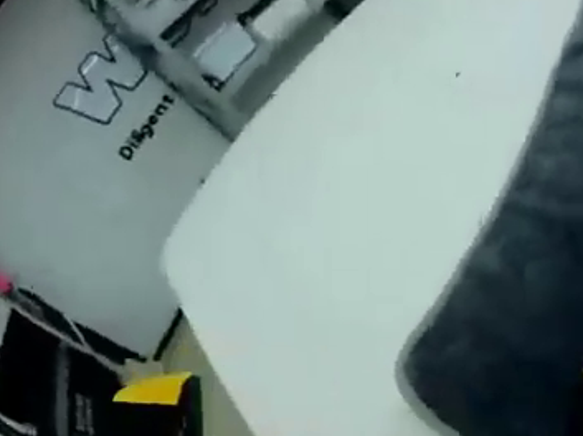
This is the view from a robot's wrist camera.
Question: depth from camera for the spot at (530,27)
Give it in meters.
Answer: Maybe 0.34 meters.

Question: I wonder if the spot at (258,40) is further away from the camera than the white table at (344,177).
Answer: Yes.

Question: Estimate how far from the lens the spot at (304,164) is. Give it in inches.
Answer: The spot at (304,164) sits about 21 inches away.

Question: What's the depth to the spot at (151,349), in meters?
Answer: I'd say 2.93 meters.

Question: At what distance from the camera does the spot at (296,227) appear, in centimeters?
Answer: I'd say 46 centimeters.

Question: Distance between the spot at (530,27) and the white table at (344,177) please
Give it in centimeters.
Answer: The distance is about 34 centimeters.

